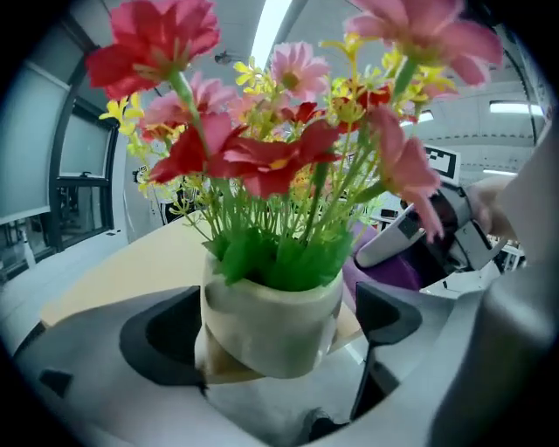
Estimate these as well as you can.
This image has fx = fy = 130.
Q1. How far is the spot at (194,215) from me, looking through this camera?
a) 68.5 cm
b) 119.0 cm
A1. a) 68.5 cm

